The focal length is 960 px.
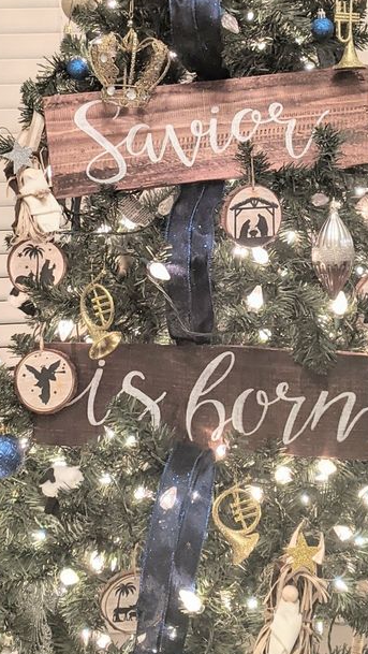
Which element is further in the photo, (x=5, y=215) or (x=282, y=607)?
(x=5, y=215)

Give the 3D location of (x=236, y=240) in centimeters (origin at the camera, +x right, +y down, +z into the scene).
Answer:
(8, -14, 149)

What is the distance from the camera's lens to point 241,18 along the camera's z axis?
1.54m

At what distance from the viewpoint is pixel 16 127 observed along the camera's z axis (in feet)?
7.79

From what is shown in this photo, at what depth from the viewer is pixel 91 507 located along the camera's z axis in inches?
63.9

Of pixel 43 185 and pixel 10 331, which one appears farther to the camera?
pixel 10 331

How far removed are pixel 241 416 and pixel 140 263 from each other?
0.99ft

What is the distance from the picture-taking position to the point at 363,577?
160 cm

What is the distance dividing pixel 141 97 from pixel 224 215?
9.1 inches

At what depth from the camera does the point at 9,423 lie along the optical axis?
1.64 m

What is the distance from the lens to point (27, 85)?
5.34 feet

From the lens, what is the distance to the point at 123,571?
1.62 m

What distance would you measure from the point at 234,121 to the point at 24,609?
852mm

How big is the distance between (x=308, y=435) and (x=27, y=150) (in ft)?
2.20

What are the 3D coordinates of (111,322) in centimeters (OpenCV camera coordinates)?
(-12, -1, 155)

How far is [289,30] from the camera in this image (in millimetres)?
1490

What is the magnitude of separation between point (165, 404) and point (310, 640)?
0.43 metres

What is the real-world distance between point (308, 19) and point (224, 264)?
43 centimetres

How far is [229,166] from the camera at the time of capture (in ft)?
4.98

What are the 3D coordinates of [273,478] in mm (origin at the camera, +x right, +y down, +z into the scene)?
(148, 248, 1605)

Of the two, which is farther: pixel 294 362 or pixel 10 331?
pixel 10 331
